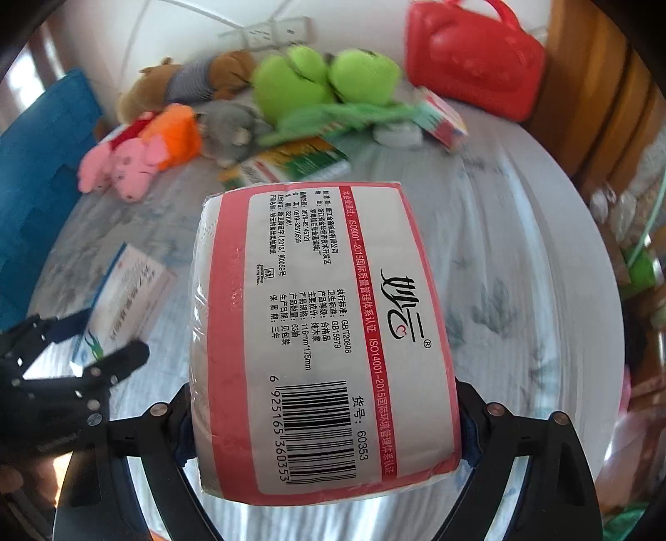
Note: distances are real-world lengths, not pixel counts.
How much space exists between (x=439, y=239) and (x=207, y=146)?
341mm

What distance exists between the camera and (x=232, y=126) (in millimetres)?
272

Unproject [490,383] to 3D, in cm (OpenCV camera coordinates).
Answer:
(13.9, 8.5, 17.5)

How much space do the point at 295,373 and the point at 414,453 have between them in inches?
1.81

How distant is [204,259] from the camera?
85mm

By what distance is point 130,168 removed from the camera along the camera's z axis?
0.278m

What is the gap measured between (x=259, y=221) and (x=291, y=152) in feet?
0.788

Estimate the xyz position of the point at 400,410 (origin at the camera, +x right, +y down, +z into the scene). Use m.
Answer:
(0.022, 0.039, 0.069)

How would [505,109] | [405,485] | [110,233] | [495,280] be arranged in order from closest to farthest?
[405,485]
[495,280]
[110,233]
[505,109]

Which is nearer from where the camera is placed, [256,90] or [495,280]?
[495,280]

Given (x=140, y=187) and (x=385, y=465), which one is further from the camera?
(x=140, y=187)

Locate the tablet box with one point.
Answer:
(124, 300)

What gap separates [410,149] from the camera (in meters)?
0.310

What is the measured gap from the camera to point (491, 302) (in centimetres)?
20.7

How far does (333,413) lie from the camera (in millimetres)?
69

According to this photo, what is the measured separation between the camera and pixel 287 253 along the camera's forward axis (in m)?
0.086

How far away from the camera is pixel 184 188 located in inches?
12.31

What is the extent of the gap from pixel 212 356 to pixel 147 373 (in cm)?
20.3
